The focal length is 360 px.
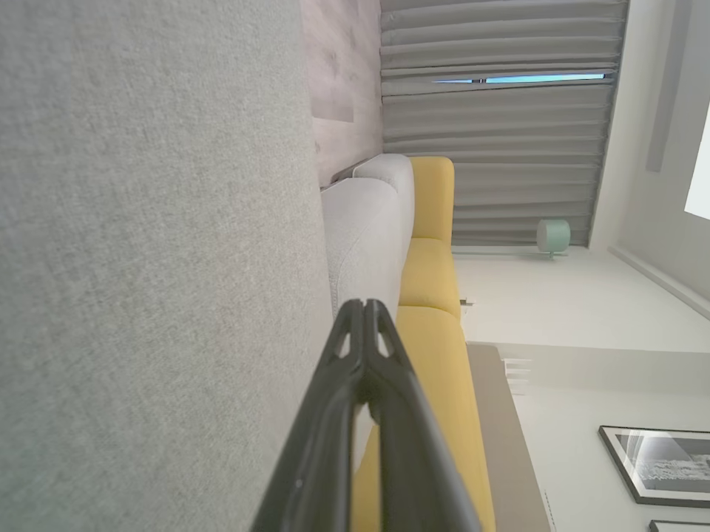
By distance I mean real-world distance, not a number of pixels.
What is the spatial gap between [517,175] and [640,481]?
2655mm

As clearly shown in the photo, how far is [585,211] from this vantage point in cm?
334.9

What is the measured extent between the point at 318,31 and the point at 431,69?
80.32 inches

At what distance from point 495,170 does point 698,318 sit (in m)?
1.945

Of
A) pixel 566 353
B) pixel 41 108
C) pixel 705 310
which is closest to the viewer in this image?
pixel 41 108

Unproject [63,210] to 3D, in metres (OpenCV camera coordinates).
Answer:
(-0.090, -0.017, 0.111)

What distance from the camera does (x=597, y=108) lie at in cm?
306.7

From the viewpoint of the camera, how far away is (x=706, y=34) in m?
2.326

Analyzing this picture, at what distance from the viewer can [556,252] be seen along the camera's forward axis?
3.018m

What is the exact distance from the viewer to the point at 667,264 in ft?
8.762

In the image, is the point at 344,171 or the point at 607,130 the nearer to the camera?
the point at 344,171

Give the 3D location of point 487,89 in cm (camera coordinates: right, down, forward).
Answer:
(116.5, -155.6, 318.4)

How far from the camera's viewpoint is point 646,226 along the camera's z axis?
2.929 meters

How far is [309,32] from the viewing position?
142.3 cm

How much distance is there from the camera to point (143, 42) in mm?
142

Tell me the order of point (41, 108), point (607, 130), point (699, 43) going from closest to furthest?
point (41, 108)
point (699, 43)
point (607, 130)

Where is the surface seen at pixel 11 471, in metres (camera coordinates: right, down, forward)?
(-0.097, 0.058, 0.095)

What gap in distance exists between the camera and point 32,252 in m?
0.102

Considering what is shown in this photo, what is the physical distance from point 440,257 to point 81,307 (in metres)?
2.343

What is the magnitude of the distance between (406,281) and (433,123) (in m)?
2.010

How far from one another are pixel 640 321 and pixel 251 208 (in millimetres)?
2595

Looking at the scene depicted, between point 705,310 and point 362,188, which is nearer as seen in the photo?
point 362,188

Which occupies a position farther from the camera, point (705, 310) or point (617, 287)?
point (617, 287)
